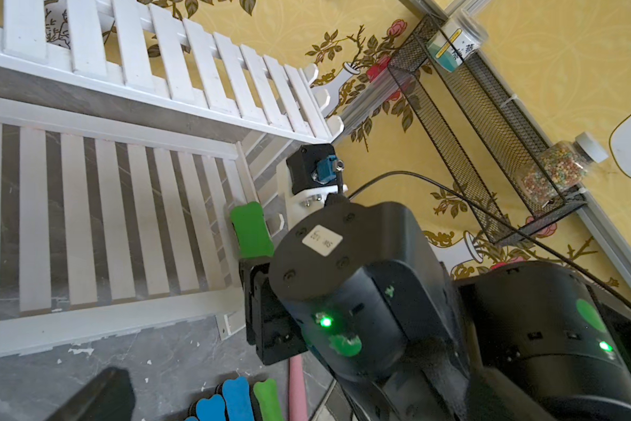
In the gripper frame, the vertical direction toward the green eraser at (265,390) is down.
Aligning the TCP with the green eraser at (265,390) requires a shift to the left.
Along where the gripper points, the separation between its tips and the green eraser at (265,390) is 10 inches.
